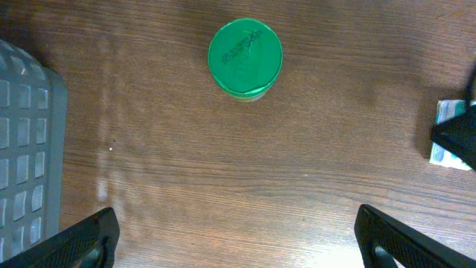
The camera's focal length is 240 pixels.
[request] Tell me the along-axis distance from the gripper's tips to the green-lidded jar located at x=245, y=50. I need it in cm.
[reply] I'd say 15.0 centimetres.
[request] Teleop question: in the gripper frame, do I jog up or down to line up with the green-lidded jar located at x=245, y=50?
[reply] Shift up.
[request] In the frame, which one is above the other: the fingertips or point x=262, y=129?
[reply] In the frame, point x=262, y=129 is above the fingertips.
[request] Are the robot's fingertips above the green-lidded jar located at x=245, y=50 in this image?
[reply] No.
